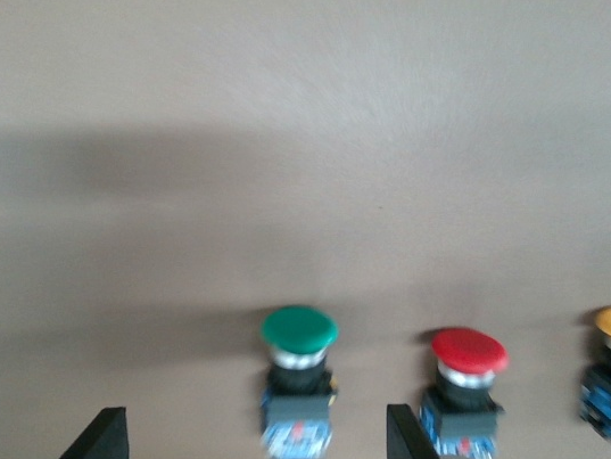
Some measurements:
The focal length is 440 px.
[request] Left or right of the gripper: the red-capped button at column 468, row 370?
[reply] right
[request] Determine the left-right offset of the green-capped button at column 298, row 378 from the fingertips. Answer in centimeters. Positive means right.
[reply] 1.8
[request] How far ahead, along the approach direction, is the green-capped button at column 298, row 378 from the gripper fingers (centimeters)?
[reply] 5.5
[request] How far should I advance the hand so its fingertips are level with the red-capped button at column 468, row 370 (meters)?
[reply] 0.057
